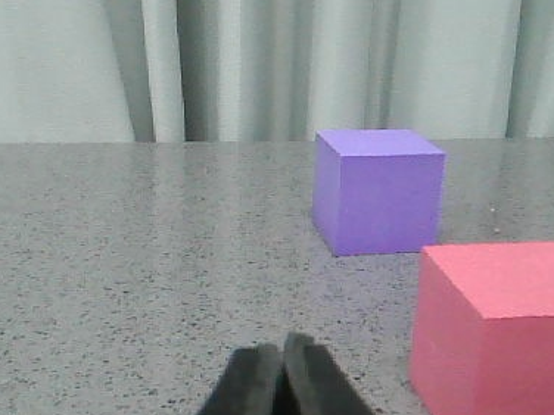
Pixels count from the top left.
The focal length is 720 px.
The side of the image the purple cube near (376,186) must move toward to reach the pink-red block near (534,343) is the right.
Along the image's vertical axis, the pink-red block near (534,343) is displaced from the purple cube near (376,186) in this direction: down.
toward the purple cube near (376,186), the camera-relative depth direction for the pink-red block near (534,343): farther
